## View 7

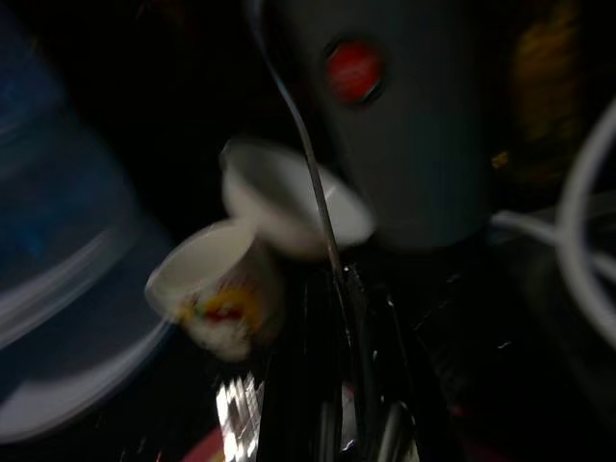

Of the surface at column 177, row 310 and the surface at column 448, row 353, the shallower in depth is the surface at column 448, row 353.
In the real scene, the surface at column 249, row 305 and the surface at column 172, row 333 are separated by 113 mm, point to point.
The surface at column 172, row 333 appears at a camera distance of 371 mm.
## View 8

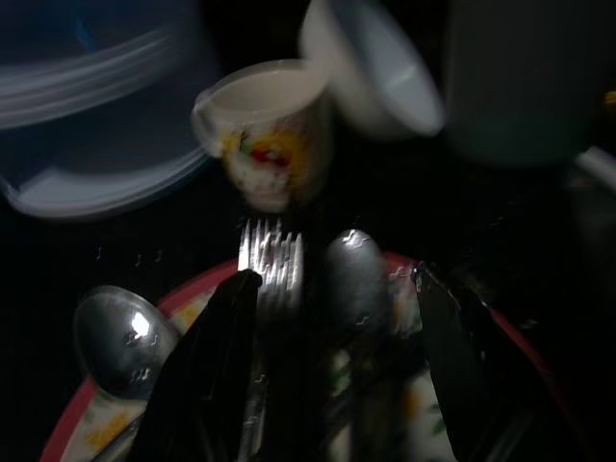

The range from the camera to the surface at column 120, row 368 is 192 mm.
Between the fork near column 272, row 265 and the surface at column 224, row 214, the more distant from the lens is the surface at column 224, row 214.
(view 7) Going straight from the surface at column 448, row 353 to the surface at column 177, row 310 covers 202 mm.
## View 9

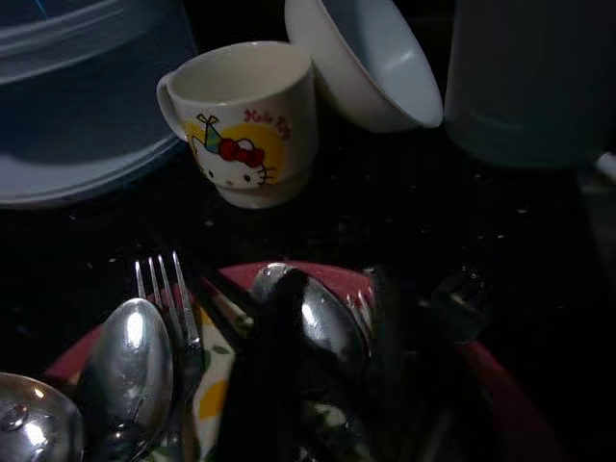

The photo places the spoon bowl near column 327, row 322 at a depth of 156 mm.
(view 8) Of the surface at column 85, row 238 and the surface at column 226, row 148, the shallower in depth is the surface at column 226, row 148.
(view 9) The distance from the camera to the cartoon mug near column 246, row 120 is 211 mm.
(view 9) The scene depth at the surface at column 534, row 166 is 278 mm.
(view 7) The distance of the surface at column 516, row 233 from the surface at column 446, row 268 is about 76 mm.
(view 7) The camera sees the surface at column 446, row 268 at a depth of 323 mm.
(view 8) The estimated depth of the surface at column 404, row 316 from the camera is 185 mm.
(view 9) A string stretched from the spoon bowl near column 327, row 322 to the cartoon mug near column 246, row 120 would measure 117 mm.
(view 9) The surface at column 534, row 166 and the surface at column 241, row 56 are 220 mm apart.
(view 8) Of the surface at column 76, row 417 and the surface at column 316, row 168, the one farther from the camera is the surface at column 316, row 168.
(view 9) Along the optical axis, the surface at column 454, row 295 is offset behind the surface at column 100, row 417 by 24 mm.
